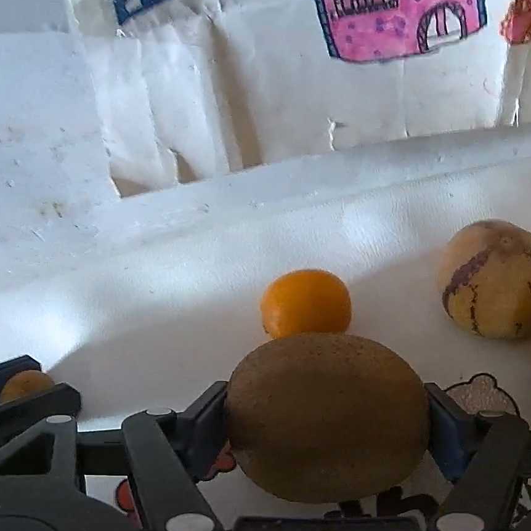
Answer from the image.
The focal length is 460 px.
**Question:** Moving a pointer leftward across the image, is the striped fruit at pixel [497, 273] reached after the tiny orange at pixel [305, 300]?
**Answer:** No

**Question:** If the tiny orange at pixel [305, 300] had been mistakenly moved to exactly where the striped fruit at pixel [497, 273] is, which way would it need to go back in the image, left or right?
**Answer:** Left

**Question:** Viewed upside down, would the kiwi at pixel [326, 415] look lower in the photo than the striped fruit at pixel [497, 273]?
**Answer:** No

